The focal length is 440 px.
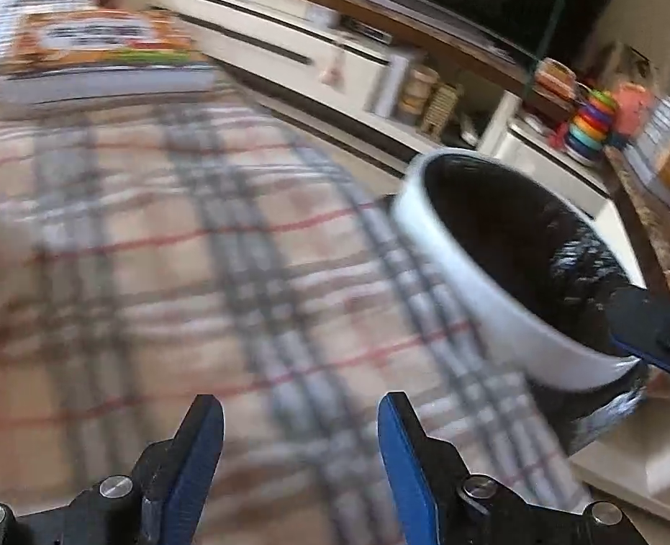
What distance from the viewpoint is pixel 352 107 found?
1370mm

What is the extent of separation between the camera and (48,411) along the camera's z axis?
0.413 ft

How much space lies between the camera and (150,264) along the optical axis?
184 mm

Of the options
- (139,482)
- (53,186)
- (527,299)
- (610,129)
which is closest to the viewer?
(139,482)

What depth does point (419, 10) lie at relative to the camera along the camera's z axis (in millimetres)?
1268

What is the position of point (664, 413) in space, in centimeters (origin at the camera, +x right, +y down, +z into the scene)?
(72.3, 28.9, 72.9)

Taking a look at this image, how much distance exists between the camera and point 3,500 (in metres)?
0.099

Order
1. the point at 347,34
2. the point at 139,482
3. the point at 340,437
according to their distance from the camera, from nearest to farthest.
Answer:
1. the point at 139,482
2. the point at 340,437
3. the point at 347,34

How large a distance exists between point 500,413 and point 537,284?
21.3cm

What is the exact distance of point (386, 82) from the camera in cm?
129.8

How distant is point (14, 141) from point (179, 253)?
13.6 cm

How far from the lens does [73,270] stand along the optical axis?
168mm

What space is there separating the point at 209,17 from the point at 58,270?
5.019 ft

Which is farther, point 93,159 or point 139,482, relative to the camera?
point 93,159

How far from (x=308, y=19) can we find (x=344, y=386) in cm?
143.1

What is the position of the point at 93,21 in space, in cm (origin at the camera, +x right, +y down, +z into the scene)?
(-21.7, -23.7, 31.9)

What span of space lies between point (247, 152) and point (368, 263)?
0.107 m

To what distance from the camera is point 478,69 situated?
1.181m

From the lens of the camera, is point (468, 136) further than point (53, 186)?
Yes

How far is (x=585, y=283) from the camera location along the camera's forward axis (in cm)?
33.0

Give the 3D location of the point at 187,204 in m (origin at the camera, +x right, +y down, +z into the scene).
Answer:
(-0.072, -0.034, 0.208)

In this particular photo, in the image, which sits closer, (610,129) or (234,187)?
(234,187)

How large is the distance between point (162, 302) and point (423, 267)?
0.411 ft
